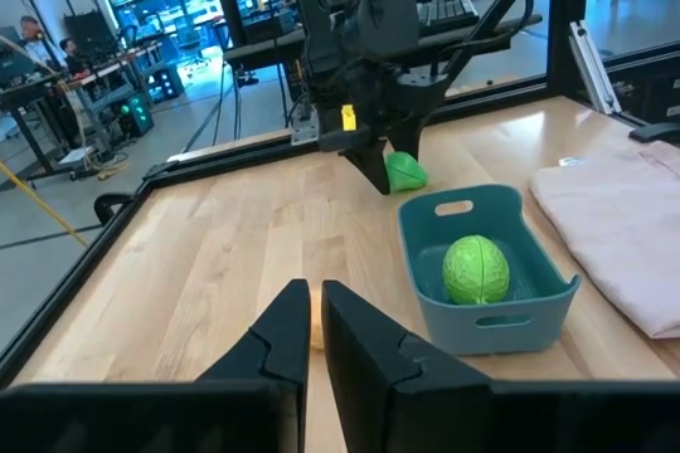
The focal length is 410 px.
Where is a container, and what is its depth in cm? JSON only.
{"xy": [510, 326], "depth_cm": 26.6}
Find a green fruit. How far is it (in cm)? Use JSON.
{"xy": [474, 266], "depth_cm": 30.7}
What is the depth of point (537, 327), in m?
0.264
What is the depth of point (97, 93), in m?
4.317
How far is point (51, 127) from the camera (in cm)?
396.8
